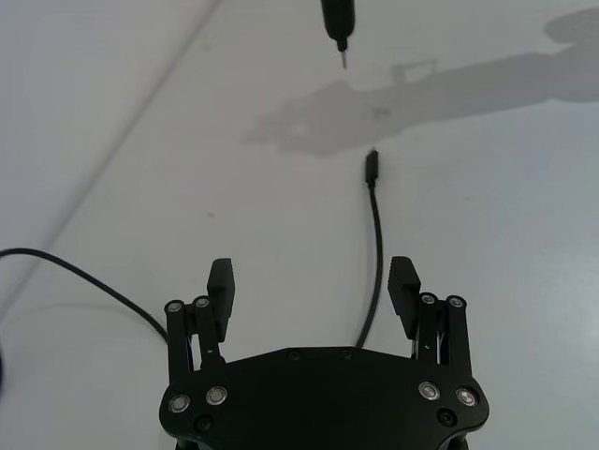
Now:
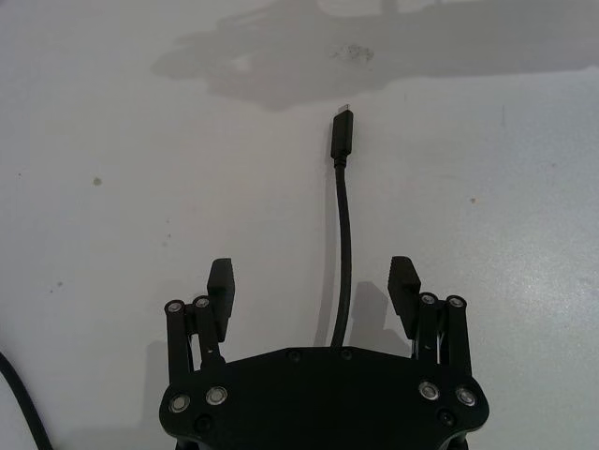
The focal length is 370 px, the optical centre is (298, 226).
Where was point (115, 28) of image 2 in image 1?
[215, 117]
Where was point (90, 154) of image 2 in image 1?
[207, 197]
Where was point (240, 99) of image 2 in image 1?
[301, 152]
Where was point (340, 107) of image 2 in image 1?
[369, 149]
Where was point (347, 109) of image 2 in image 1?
[374, 149]
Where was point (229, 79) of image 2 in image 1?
[293, 140]
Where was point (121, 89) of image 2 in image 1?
[222, 155]
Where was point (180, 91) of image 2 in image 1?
[261, 152]
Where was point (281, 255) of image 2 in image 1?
[336, 247]
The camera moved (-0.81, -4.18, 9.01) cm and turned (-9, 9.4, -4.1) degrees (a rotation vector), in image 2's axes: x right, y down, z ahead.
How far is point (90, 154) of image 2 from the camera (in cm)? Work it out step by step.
Match in image 1: (207, 197)
Lens distortion: small
Corrected for the turn = (207, 197) rotated by (9, -9.4, 4.1) degrees = (140, 124)
Shift in x = 140 - 90 = 50 px
Pixels from centre = 140 - 298 = -158 px
Depth = (focal length × move right - pixels from centre × move ahead) / shift = (370 × (-0.81) - (-158) × 9.01) / 50 = (-299.7 - (-1423.58)) / 50 = 1123.88 / 50 = 22.5 cm
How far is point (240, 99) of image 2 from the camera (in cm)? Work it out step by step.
Match in image 1: (301, 152)
Lens distortion: small
Corrected for the turn = (301, 152) rotated by (9, -9.4, 4.1) degrees = (246, 86)
Shift in y = 86 - 99 = -13 px
Pixels from centre = 86 - 226 = -140 px
Depth = (focal length × move down - pixels from centre × move ahead) / shift = (370 × (-4.18) - (-140) × 9.01) / (-13) = (-1546.6 - (-1261.4)) / (-13) = -285.2 / (-13) = 21.9 cm
